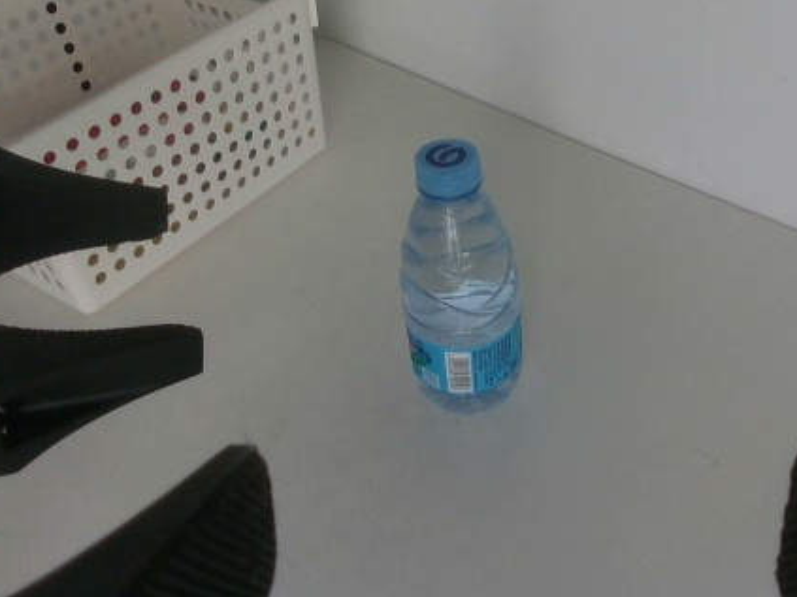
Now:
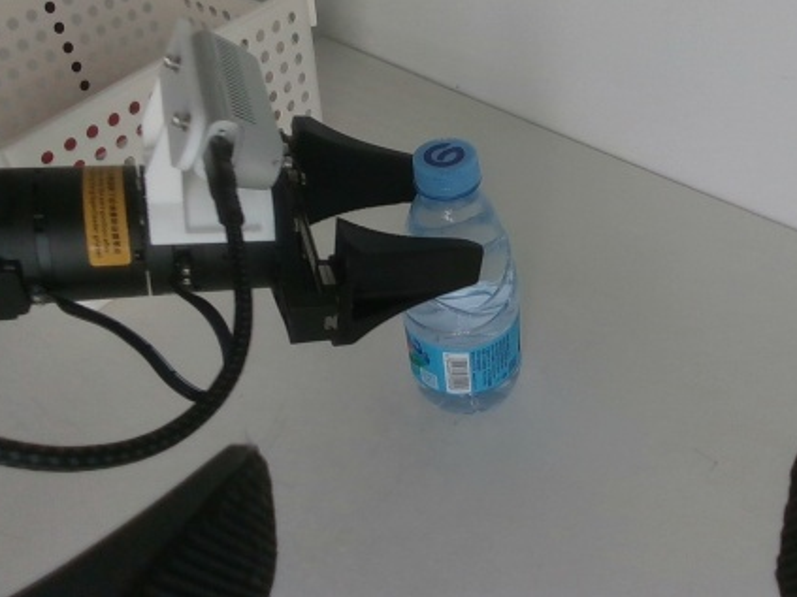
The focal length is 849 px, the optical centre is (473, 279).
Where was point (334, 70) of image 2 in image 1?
[335, 71]
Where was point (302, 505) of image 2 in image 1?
[303, 505]
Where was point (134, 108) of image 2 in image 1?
[136, 108]
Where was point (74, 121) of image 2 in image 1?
[76, 121]
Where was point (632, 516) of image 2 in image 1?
[633, 516]
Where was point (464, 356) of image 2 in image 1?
[465, 356]
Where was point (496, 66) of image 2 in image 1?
[497, 67]
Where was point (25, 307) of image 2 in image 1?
moved
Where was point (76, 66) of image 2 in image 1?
[77, 67]
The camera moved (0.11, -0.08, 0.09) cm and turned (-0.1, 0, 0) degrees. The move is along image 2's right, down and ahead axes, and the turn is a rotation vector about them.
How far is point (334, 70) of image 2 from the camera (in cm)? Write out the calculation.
Same point in image 1: (335, 71)
Lens distortion: small
With the camera's turn undone = (335, 71) rotated by (0.1, 0, 0) degrees = (335, 69)
Parallax in x = 335 − 334 = 1 px, too small to triangulate
Depth ≈ 81.6 cm
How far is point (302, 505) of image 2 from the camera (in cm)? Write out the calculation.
Same point in image 1: (303, 505)
Lens distortion: small
With the camera's turn undone = (303, 505) rotated by (0.1, 0, 0) degrees = (303, 503)
Parallax in y = 503 − 505 = -2 px, too small to triangulate
Depth ≈ 45.1 cm
